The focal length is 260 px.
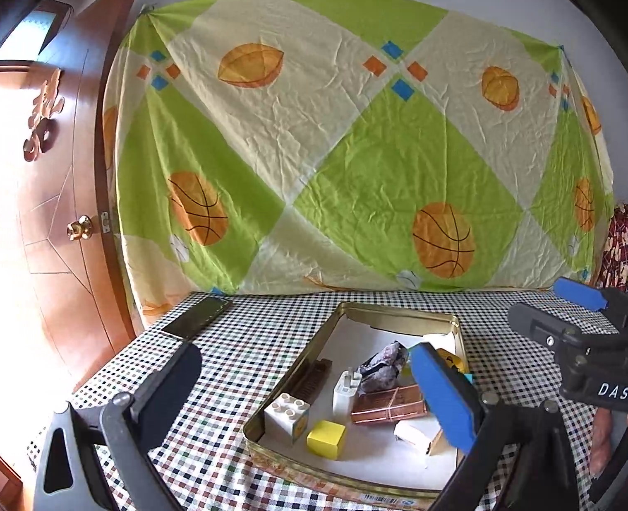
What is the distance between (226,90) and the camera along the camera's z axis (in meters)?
0.409

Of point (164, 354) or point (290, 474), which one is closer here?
point (290, 474)

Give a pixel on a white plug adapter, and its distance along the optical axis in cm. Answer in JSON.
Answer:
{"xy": [346, 392], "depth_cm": 21.1}

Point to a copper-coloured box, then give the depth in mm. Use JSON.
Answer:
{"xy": [389, 408], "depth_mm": 194}

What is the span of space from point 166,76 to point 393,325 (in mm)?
710

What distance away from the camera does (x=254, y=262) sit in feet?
1.695

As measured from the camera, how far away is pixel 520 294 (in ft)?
1.560

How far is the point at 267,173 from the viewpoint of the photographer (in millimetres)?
466

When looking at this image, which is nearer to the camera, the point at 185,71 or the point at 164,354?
the point at 164,354

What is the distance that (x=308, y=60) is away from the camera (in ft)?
1.281

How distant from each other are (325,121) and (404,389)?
1.447 feet

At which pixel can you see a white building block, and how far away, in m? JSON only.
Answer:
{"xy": [287, 413], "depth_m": 0.189}

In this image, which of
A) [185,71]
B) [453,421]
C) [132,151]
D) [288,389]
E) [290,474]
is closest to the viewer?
[453,421]

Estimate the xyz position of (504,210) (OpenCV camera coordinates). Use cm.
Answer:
(42.6, -10.7, 44.1)

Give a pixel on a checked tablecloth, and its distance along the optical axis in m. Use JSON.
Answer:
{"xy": [238, 362], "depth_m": 0.329}

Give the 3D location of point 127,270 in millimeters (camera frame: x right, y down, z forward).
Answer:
(-452, 29, 493)

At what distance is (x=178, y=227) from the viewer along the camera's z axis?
1.625 feet

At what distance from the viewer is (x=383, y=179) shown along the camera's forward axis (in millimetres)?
447

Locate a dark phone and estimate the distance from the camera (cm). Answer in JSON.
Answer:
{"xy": [196, 316], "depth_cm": 44.2}

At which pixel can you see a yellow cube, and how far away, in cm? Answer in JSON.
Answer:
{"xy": [326, 439], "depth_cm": 17.4}

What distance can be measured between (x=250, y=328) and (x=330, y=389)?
20.2cm

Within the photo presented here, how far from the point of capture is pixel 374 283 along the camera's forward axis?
53.6cm

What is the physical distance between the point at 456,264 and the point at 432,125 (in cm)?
29.2
